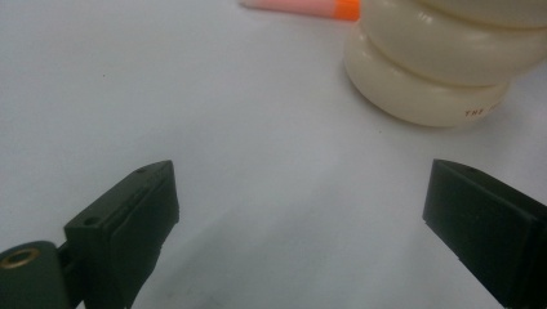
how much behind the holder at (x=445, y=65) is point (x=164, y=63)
5.3 centimeters
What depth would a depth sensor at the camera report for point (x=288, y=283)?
11.6 centimeters
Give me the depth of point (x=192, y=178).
13.9 centimeters
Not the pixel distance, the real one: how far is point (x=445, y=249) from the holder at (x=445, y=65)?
8.7 centimeters
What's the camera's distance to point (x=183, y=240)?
12.2 centimeters
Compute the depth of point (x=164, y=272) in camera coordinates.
11.4 centimeters
